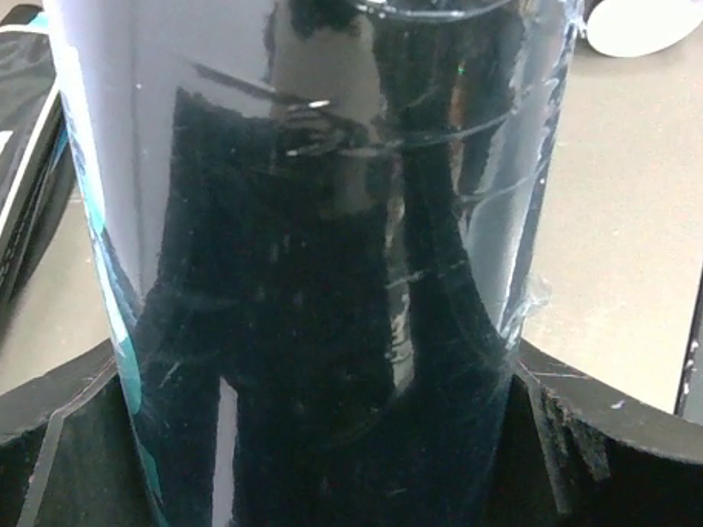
> distance from camera to pixel [436, 134] in mm?
62 mm.
> Please tell me the depth of pixel [505, 395] as seen from the camera. [mm]
96 mm.
> Depth to pixel [462, 117], please. [mm]
62 mm.
> Checking: how far is pixel [491, 469] from pixel [516, 220] in mm?
48 mm.
